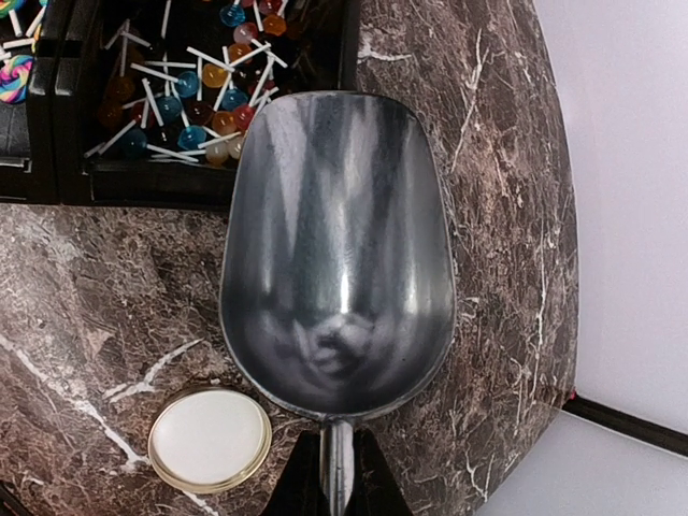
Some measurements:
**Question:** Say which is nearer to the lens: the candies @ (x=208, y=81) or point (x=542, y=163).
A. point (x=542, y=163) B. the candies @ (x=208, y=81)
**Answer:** B.

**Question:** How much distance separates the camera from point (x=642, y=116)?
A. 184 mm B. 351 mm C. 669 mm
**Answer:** B.

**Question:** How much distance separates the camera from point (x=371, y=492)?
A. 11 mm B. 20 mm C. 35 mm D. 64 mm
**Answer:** D.

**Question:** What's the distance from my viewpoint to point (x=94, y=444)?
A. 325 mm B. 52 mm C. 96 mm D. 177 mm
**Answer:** D.

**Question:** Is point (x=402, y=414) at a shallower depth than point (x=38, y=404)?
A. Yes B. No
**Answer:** B.

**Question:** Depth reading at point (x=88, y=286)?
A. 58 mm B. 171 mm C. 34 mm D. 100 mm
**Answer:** B.

